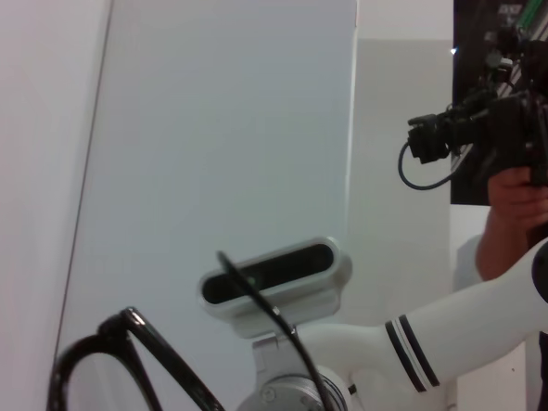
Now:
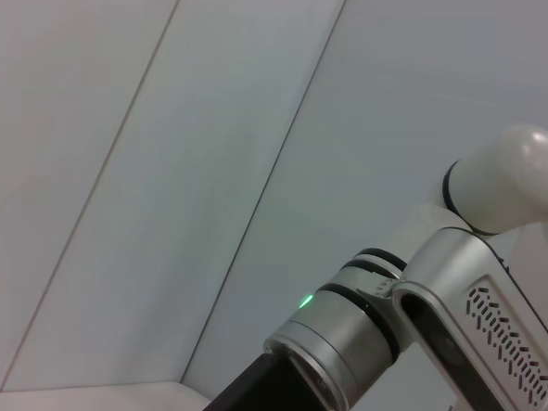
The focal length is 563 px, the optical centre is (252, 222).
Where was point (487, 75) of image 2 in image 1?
[268, 104]
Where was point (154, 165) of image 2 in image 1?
out of view
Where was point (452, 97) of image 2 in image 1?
[242, 133]
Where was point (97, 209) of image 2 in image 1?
out of view
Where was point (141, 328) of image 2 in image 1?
out of view
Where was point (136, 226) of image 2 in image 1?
out of view
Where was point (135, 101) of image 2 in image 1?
out of view
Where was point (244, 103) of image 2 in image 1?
[10, 190]
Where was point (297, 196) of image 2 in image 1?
[109, 276]
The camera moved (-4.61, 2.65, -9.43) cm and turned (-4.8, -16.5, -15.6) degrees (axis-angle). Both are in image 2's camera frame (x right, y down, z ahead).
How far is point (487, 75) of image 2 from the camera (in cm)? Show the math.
Same point in image 1: (268, 104)
Lens distortion: small
Without the rotation = (268, 104) rotated by (4.8, 16.5, 15.6) degrees = (478, 78)
Disparity in x = 478 - 487 = -9 px, too small to triangulate
Depth ≈ 86.9 cm
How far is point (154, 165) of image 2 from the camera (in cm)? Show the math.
Same point in image 1: out of view, so can't triangulate
Depth ≈ 68.4 cm
